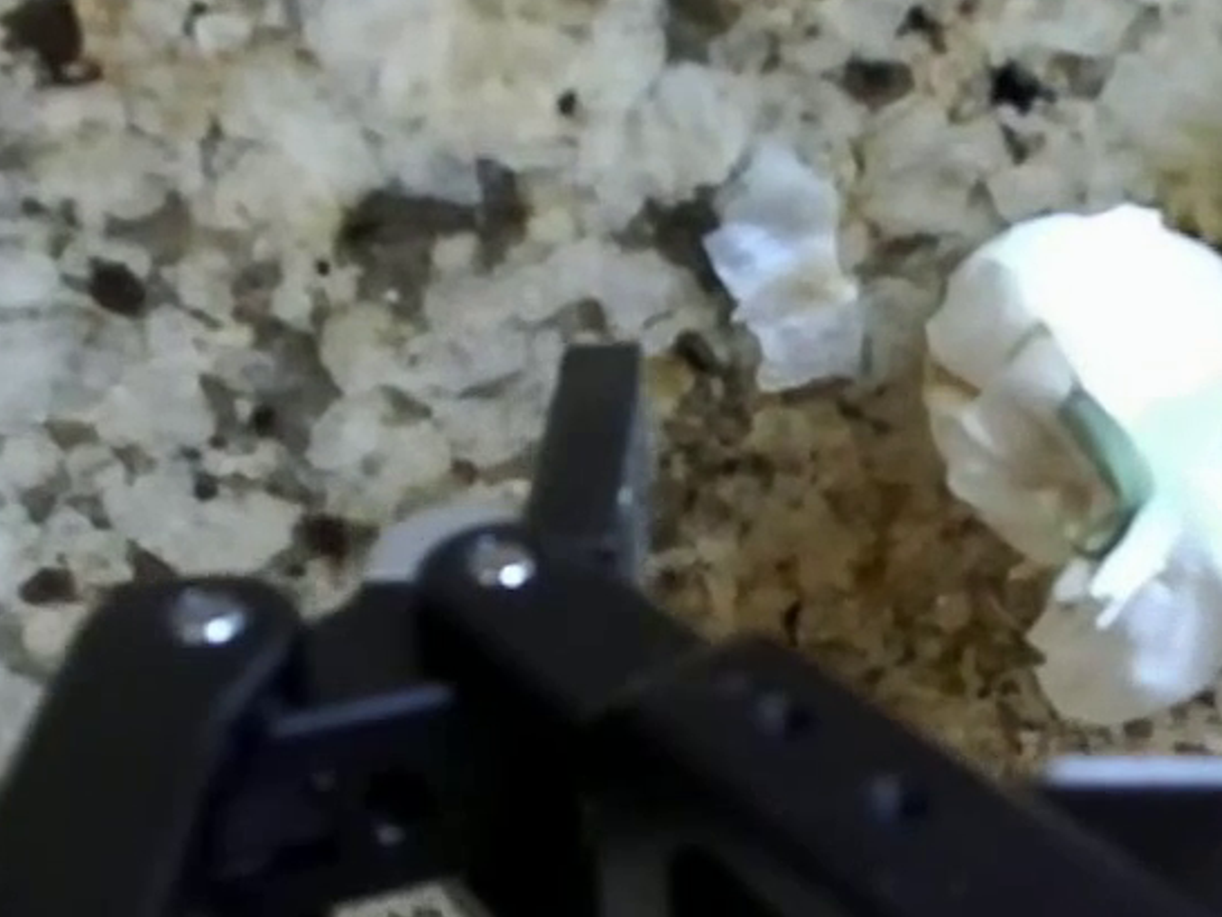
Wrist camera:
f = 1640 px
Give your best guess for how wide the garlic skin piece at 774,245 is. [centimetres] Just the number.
1.4
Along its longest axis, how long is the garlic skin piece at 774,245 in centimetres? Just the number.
2.8
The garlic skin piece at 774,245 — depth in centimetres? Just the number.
18.3
